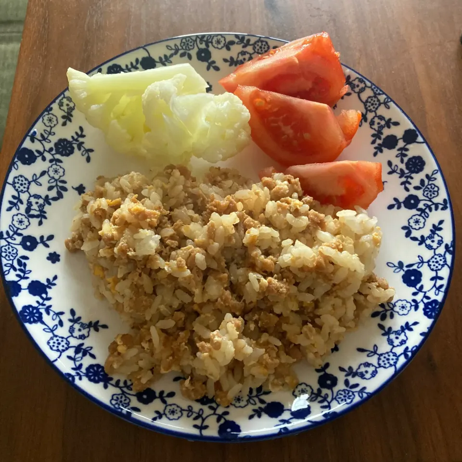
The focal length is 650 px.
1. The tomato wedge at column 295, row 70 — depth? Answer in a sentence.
Seen from the camera, the tomato wedge at column 295, row 70 lies at a depth of 33.9 centimetres.
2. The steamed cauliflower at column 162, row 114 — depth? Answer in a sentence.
Seen from the camera, the steamed cauliflower at column 162, row 114 lies at a depth of 31.7 centimetres.
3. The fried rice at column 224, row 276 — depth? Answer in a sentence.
Seen from the camera, the fried rice at column 224, row 276 lies at a depth of 29.6 centimetres.
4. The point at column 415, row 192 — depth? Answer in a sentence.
Seen from the camera, the point at column 415, row 192 lies at a depth of 33.3 centimetres.
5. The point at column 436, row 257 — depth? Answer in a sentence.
Seen from the camera, the point at column 436, row 257 lies at a depth of 31.6 centimetres.
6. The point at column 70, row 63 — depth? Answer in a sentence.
Seen from the camera, the point at column 70, row 63 lies at a depth of 37.7 centimetres.
